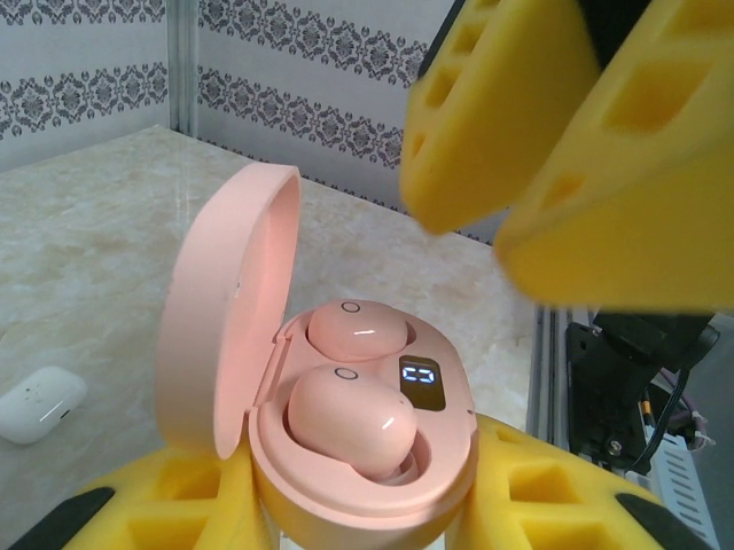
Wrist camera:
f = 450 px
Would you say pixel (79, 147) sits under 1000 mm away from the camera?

Yes.

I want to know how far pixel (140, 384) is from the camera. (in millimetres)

371 mm, roughly.

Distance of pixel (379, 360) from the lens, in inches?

3.6 in.

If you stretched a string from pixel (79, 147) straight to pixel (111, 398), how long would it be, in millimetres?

Close to 514 mm.

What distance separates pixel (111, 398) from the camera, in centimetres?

It's about 35.4 cm away.

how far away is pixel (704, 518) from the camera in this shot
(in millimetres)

378 mm, roughly.

